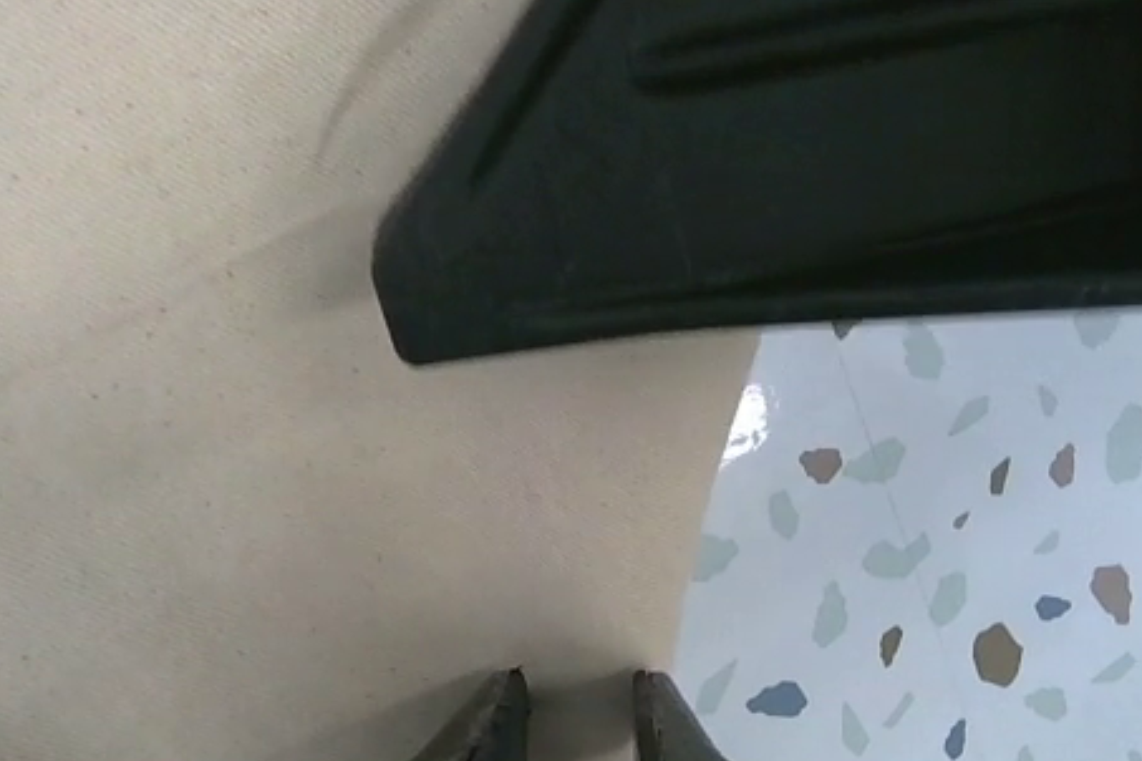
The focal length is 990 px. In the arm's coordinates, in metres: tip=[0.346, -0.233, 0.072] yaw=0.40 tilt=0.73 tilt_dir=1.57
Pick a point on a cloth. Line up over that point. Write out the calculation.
Cloth: pixel (170, 560)
Going straight down, the gripper lands at: (572, 676)
Error right in the image ≈ -0.055 m
Error up in the image ≈ 0.023 m
Image right, in the arm's axes = (cos(yaw), sin(yaw)) = (cos(0.40), sin(0.40)) = (0.921, 0.389)
Image up, in the arm's axes = (-sin(yaw), cos(yaw)) = (-0.389, 0.921)
Move = error right × image right + error up × image up = -0.055 × (0.921, 0.389) + 0.023 × (-0.389, 0.921) = (-0.060, 0.000) m
New position = tip + move = (0.346, -0.233) + (-0.060, 0.000) = (0.286, -0.233) m
Length of the move = √((-0.060)² + 0.000²) = 0.060 m
Already lined up (within 0.02 m)? 0.060 ≥ 0.02, so no
